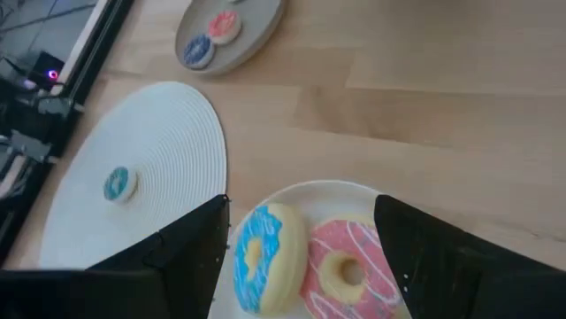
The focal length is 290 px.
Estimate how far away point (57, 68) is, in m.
2.324
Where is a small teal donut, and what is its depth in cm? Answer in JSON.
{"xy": [120, 181], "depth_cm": 37.7}
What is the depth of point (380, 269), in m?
0.183
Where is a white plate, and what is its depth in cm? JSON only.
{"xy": [327, 199], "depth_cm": 23.6}
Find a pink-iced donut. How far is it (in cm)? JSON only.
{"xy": [345, 239], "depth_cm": 20.1}
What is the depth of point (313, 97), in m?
0.295
